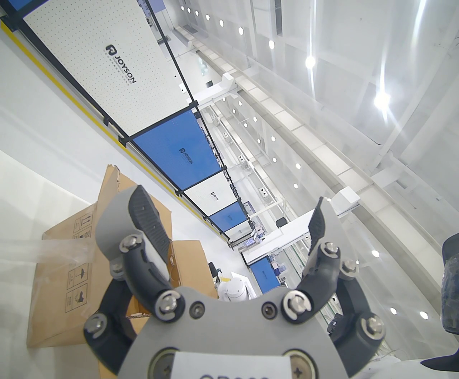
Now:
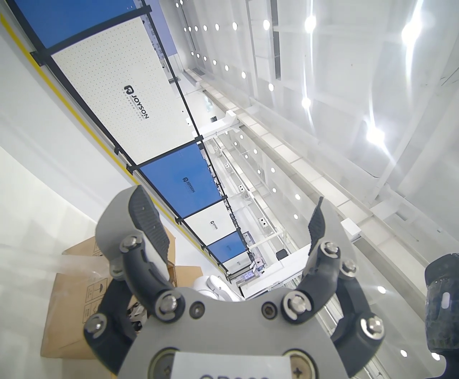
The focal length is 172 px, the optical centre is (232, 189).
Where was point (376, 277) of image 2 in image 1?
[370, 242]
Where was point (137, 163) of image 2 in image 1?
[129, 135]
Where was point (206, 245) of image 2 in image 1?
[208, 216]
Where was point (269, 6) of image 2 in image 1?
out of view
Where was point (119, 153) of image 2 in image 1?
[109, 124]
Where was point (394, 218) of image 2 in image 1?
[394, 186]
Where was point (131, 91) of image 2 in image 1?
[114, 51]
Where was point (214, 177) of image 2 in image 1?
[213, 148]
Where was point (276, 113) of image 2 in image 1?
[277, 75]
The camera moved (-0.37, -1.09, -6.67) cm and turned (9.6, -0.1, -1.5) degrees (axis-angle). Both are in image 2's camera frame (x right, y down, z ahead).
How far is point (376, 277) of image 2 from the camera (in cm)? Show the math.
Match in image 1: (370, 242)
Lens distortion: too large to triangulate
Estimated depth ≈ 462.4 cm
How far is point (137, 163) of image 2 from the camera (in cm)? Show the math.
Match in image 1: (129, 135)
Lens distortion: small
With the camera's turn undone = (129, 135) rotated by (-9.6, 0.1, 1.5) degrees = (134, 163)
Parallax in x = 134 - 137 = -3 px, too small to triangulate
Estimated depth ≈ 258.4 cm
